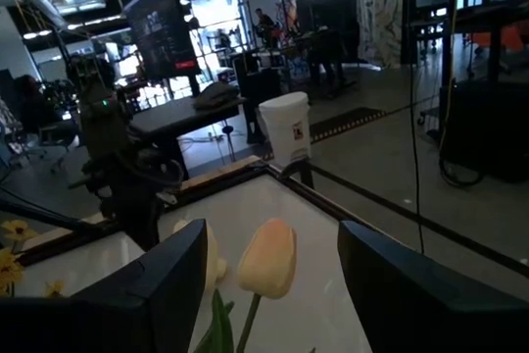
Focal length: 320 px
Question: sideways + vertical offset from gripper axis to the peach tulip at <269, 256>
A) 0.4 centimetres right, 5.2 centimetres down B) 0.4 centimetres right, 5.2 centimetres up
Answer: A

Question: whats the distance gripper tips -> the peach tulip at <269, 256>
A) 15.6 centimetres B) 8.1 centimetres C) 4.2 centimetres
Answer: B

